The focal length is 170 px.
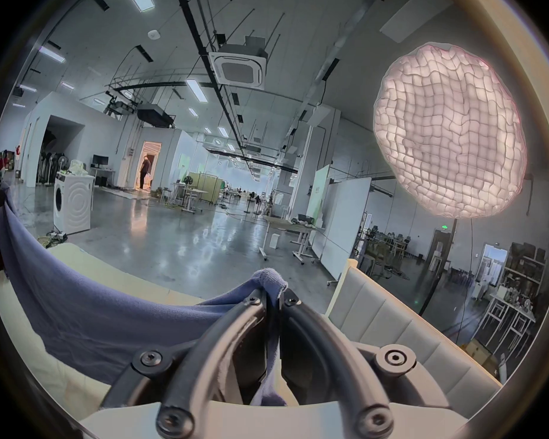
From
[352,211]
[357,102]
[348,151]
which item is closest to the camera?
[352,211]

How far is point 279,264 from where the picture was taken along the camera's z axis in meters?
2.91

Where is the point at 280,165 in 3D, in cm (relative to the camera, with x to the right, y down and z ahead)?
(27.4, -233.1, 698.0)

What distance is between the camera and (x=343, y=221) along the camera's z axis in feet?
9.25

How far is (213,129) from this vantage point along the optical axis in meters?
6.58

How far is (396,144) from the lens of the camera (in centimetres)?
66.2

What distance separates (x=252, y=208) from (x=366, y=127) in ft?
19.17

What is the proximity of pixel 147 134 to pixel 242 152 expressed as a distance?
14.485 feet

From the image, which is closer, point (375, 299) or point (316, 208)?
point (375, 299)

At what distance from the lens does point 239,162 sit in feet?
22.20

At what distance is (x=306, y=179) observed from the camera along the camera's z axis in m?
5.65

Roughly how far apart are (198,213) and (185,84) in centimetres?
397.5

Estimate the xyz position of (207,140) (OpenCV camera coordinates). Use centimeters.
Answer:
(-305.1, -360.5, 680.6)

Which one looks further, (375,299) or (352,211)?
(352,211)

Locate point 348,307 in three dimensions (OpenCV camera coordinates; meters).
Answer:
(0.385, 0.462, 0.751)

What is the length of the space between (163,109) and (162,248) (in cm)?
614.5

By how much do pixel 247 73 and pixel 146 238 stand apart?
3.43 m

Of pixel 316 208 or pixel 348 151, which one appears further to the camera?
pixel 348 151

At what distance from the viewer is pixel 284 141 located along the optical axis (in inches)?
285.67

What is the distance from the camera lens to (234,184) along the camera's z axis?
688.3 cm

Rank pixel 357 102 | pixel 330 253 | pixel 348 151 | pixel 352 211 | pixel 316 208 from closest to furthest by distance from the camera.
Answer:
pixel 352 211, pixel 330 253, pixel 316 208, pixel 357 102, pixel 348 151

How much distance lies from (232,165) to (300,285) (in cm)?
594.3

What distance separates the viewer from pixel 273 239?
11.886ft
